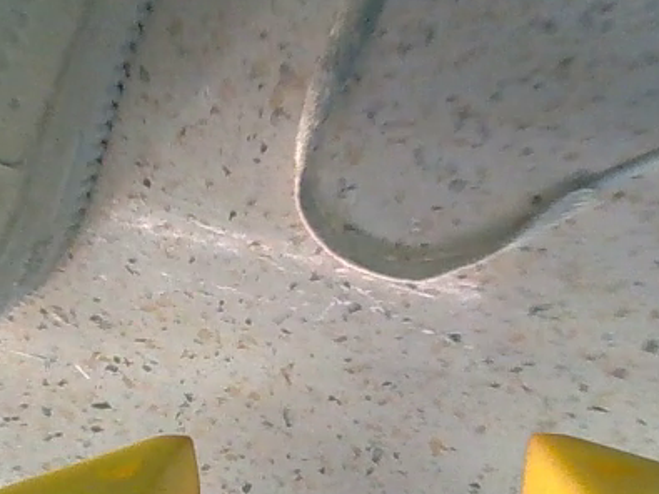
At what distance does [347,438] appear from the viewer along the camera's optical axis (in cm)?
18.1

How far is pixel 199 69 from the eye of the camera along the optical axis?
14.5cm

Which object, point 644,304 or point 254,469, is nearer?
point 644,304

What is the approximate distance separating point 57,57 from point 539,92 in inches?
3.68

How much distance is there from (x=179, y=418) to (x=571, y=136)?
129 millimetres

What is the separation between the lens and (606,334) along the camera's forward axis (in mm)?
155

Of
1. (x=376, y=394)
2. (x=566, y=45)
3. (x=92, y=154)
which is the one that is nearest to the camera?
(x=566, y=45)

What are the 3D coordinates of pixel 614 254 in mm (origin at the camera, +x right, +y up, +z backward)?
(65, -2, -147)

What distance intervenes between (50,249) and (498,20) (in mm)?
114

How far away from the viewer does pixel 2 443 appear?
203 millimetres

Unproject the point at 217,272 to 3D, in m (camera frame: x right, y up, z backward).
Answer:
(-0.028, -0.006, -0.166)

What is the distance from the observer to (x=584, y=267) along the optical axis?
0.490 feet

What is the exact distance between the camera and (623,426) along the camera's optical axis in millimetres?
165

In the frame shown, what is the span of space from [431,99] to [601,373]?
0.080 meters

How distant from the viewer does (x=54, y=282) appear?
175 millimetres

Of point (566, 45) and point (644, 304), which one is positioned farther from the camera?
point (644, 304)

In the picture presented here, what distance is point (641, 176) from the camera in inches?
5.46

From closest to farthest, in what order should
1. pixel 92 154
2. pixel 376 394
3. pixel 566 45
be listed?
pixel 566 45 < pixel 92 154 < pixel 376 394

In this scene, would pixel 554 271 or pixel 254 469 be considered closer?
pixel 554 271

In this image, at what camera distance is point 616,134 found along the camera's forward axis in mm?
136

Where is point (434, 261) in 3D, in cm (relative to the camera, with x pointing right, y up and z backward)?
(2.5, -0.3, -15.5)

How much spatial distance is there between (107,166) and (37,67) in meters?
0.054
